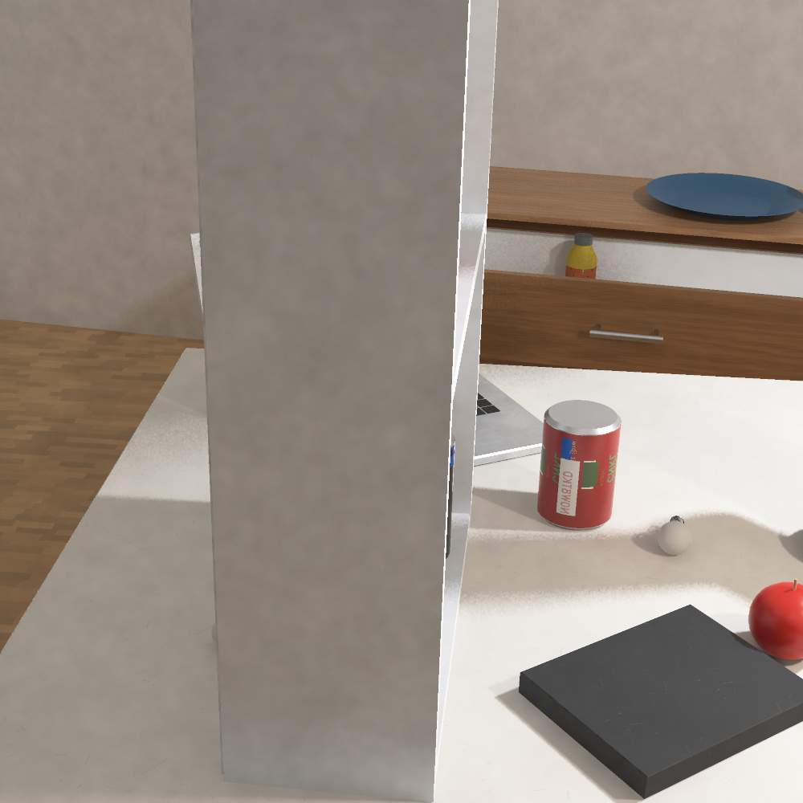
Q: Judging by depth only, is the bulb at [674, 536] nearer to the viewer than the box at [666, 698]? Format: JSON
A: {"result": false}
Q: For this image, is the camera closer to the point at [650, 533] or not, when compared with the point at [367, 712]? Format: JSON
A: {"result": false}
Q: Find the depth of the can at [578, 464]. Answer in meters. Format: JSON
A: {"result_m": 1.25}
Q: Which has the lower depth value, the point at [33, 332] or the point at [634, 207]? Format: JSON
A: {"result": "point at [634, 207]"}
